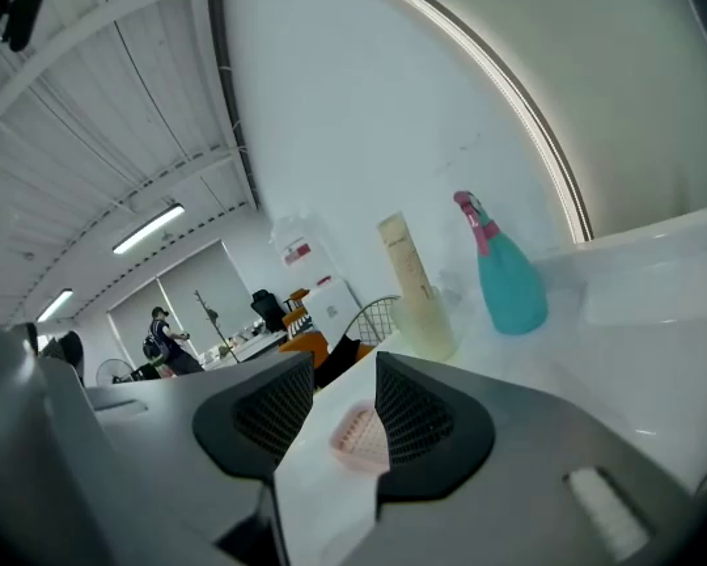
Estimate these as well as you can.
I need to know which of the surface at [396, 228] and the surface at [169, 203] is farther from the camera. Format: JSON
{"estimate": "surface at [169, 203]"}
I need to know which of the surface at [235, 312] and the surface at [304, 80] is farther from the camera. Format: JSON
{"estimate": "surface at [235, 312]"}
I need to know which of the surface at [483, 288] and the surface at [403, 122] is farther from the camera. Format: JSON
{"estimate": "surface at [403, 122]"}
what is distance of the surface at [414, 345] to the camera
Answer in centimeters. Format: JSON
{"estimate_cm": 28.6}
